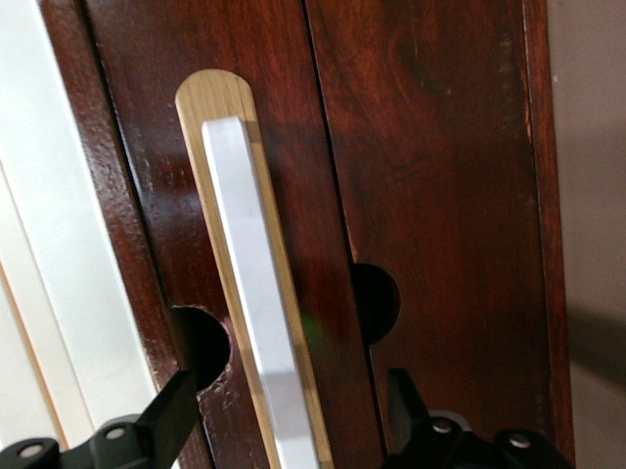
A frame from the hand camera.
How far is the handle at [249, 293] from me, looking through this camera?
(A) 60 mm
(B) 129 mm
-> B
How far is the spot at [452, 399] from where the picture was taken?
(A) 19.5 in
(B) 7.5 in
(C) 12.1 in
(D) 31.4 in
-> B
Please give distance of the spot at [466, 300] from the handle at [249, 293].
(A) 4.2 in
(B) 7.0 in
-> A
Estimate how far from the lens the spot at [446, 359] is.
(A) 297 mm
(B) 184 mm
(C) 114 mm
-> B
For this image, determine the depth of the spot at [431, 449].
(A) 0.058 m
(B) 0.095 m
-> B
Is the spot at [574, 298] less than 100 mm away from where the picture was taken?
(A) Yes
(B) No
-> B
